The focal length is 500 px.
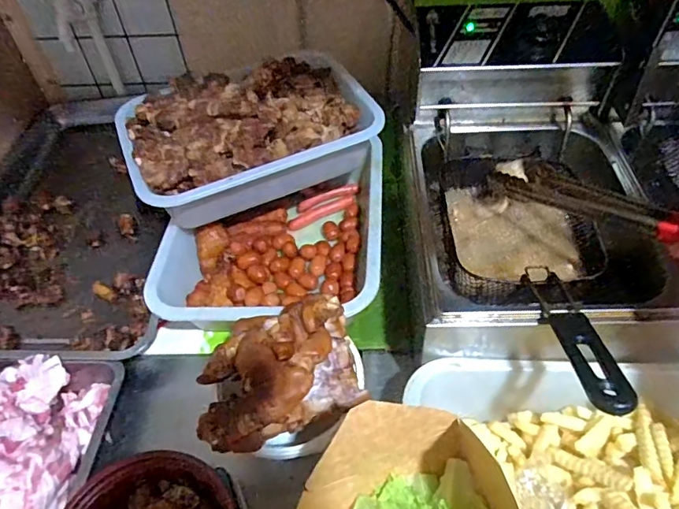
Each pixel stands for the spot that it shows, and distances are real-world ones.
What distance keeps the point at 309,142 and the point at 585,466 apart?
52.1cm

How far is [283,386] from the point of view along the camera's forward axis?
0.492 metres

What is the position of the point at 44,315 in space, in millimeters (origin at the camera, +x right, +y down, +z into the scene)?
(-474, 98, 805)

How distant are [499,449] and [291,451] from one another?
0.234m

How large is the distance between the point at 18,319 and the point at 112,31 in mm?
562

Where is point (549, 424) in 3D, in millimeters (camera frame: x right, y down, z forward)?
(233, 189, 557)

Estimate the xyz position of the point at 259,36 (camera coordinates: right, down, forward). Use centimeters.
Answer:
(-16.2, -44.2, 101.7)

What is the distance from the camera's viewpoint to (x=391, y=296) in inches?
27.70

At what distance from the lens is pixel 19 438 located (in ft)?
1.877

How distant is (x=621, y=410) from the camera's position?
380 mm

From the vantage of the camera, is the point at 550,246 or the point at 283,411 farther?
the point at 550,246

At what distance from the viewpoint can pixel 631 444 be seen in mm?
506

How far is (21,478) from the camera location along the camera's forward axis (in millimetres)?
509

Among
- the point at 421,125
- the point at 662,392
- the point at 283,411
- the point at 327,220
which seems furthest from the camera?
the point at 327,220

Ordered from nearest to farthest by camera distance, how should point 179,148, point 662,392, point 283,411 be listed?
point 283,411, point 662,392, point 179,148

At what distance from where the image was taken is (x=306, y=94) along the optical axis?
0.772 meters

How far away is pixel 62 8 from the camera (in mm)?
920

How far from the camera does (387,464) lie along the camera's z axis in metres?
0.439

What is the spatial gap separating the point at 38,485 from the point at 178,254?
319 millimetres

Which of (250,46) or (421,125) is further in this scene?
(250,46)

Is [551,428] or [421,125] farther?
[421,125]

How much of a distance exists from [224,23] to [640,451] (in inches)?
38.59

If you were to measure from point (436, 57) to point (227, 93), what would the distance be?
0.302m
